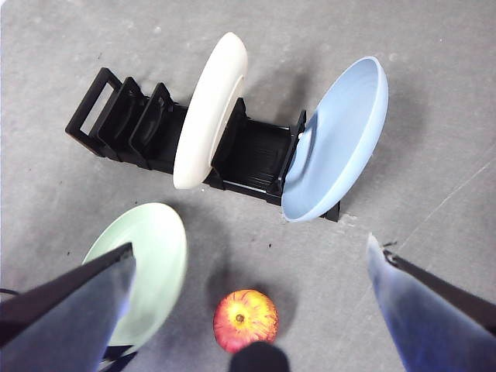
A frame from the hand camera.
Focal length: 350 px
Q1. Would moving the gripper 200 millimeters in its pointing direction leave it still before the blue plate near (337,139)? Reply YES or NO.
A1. YES

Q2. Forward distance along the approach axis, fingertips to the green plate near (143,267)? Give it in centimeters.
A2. Projected onto the approach axis, the distance from the fingertips to the green plate near (143,267) comes to 29.1 centimeters.

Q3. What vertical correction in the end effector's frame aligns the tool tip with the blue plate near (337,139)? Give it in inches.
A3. The up/down offset of the blue plate near (337,139) from the tool axis, in the tool frame, is 1.0 inches down.

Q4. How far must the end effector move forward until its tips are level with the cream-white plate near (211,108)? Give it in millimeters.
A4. Measured along the approach axis, the fingertips are short of the cream-white plate near (211,108) by 217 millimeters.

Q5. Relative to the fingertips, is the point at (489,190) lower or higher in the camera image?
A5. In the camera image, the point at (489,190) appears higher than the fingertips.

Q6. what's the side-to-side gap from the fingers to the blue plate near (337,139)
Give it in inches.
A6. The left/right displacement of the blue plate near (337,139) relative to the tool tip is 3.9 inches right.

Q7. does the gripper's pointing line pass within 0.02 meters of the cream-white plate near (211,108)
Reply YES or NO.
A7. NO

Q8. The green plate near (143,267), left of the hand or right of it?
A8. The green plate near (143,267) lies to the gripper's left.

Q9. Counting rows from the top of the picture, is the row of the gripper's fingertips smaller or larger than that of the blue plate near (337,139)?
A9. The row number is larger for the gripper's fingertips.

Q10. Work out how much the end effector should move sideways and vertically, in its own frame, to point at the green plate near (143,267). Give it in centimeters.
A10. To center the green plate near (143,267) on the tool axis, the gripper moves 15.0 centimeters left and 20.7 centimeters down.

